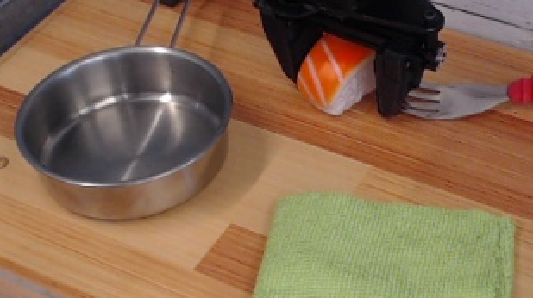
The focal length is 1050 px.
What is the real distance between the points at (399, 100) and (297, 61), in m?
0.063
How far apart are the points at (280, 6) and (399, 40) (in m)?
0.064
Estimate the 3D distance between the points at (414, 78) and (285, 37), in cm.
6.6
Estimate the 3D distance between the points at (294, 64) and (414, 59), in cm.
7.5
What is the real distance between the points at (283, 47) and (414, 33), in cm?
7.4
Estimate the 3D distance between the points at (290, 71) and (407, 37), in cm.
8.1
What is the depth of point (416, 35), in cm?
47.0
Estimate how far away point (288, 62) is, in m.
0.519
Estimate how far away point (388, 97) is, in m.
0.495
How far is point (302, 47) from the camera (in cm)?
52.5
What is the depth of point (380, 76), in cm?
48.5
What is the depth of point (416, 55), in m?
0.475
